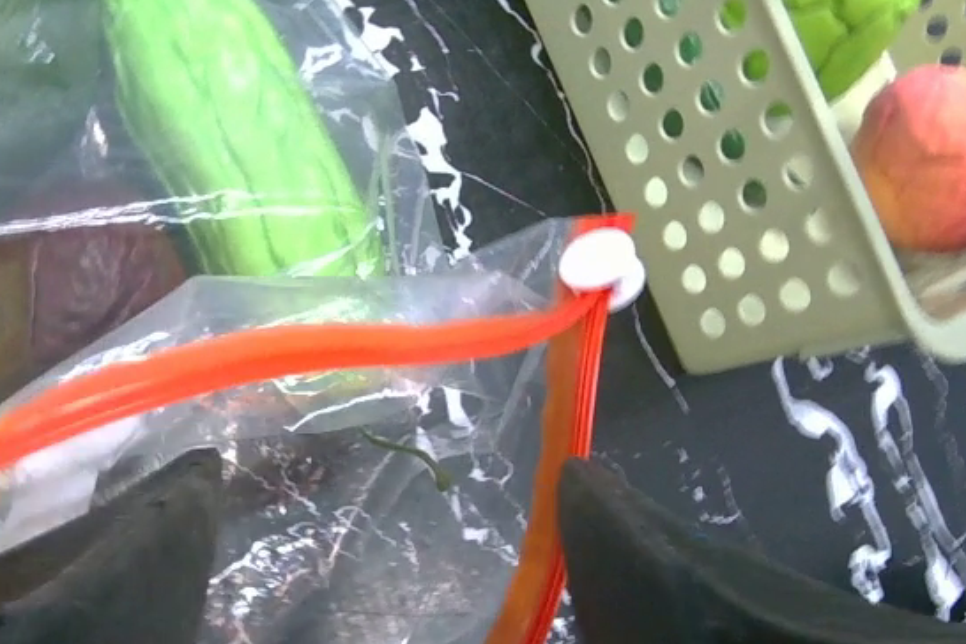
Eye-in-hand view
**Question:** If the photo were a map with north at the top, would the long green plastic cucumber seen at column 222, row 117 be north of the white slider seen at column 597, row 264?
Options: yes | no
**Answer:** yes

**Question:** Which way should the camera turn, right or left, for the long green plastic cucumber to still be visible after whatever is at the centre of the current view has left the frame?
Options: left | right
**Answer:** left

**Question:** Would a right-to-left scan of this photo reach the long green plastic cucumber before the white slider?
Options: yes | no
**Answer:** no

**Question:** With y measured upward from the image's bottom edge, which of the long green plastic cucumber or the white slider comes first when sorting by y ascending?
Options: the long green plastic cucumber | the white slider
**Answer:** the white slider

